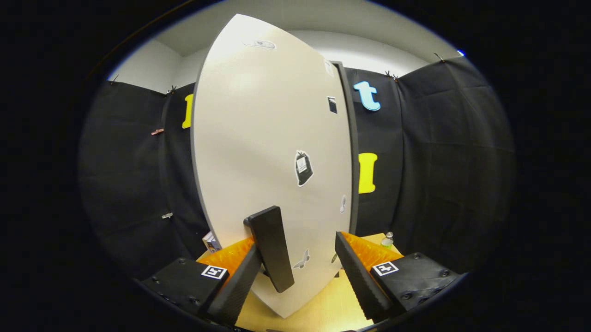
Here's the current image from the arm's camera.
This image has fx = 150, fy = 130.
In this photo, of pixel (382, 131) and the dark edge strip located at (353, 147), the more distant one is pixel (382, 131).
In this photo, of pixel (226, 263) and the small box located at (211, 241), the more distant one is the small box located at (211, 241).
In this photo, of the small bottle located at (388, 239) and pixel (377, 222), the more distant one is pixel (377, 222).
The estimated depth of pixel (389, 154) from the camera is 94.5 cm.
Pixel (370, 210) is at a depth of 101.5 cm.
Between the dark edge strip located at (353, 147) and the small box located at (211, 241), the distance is 67.6 cm.
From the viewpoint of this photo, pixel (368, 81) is 86.0 cm away.
